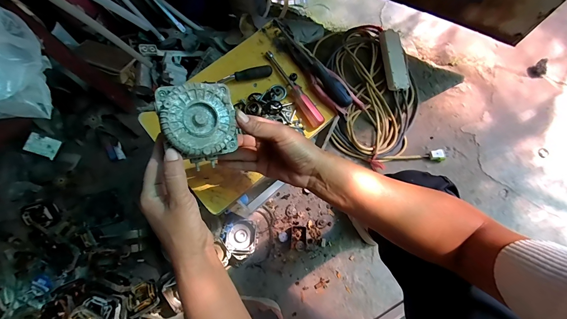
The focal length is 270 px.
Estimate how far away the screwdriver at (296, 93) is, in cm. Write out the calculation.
Edge pixels: (266, 51), (320, 126)
Real span parallel to the image plane ≈ 17.0 cm
Span in the image = √((320 - 266)² + (126 - 51)²) = 92 px
Distance = focal length × real span / span in the image = 270 × 17.0 / 92 = 49.9 cm
